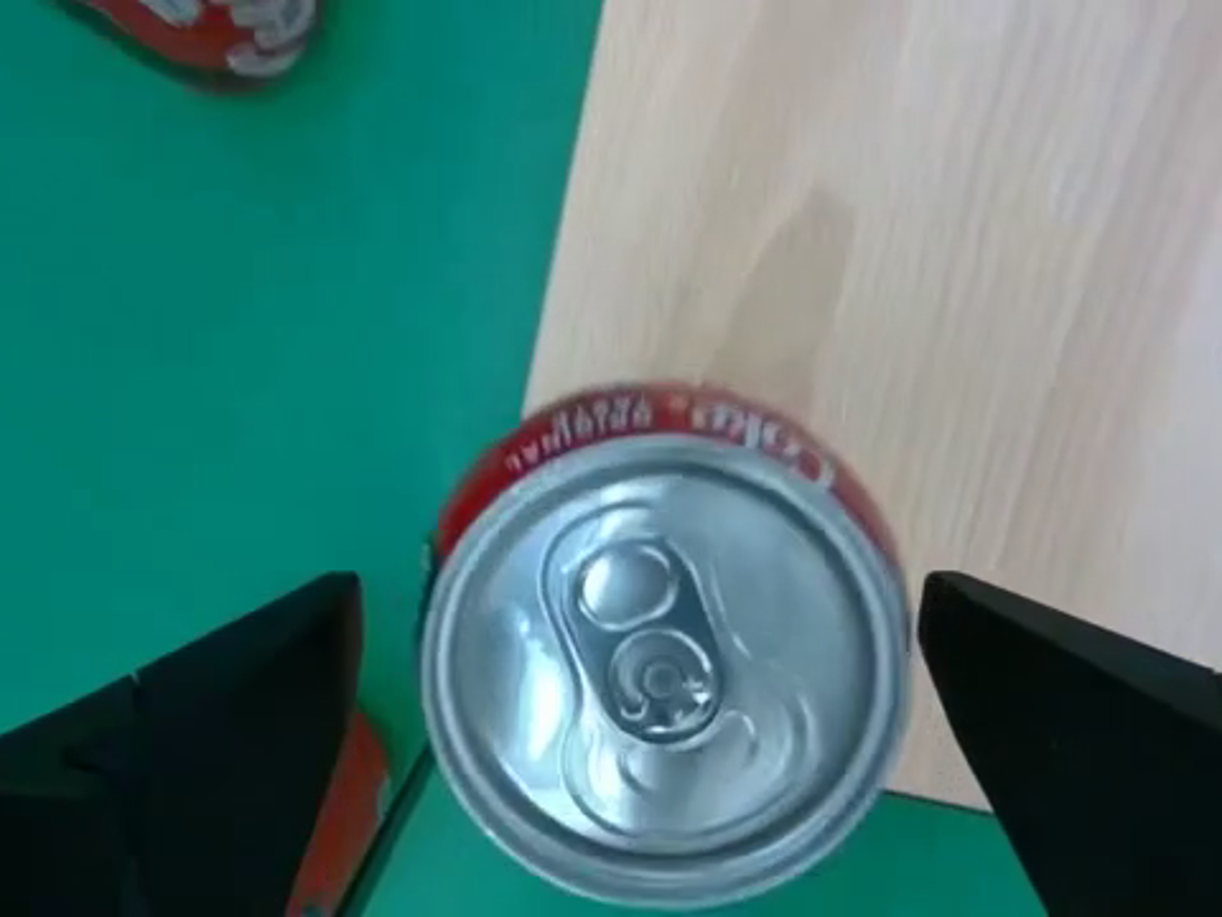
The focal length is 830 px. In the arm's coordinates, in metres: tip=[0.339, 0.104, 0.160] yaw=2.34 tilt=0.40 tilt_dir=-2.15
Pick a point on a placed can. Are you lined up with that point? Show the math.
Placed can: pixel (665, 650)
Going straight down, the gripper lands at: (644, 609)
Error right in the picture ≈ 0.002 m
Error up in the picture ≈ -0.002 m
Picture right, in the arm's axes = (cos(yaw), sin(yaw)) = (cos(2.34), sin(2.34)) = (-0.696, 0.718)
Picture up, in the arm's axes = (-sin(yaw), cos(yaw)) = (-0.718, -0.696)
Move = error right · picture right + error up · picture up = 0.002 · (-0.696, 0.718) + (-0.002) · (-0.718, -0.696) = (0.000, 0.003) m
New position = tip + move = (0.339, 0.104) + (0.000, 0.003) = (0.339, 0.107) m
Distance to move = √(0.000² + 0.003²) = 0.003 m
Lined up (within 0.02 m)? 0.003 < 0.02, so yes
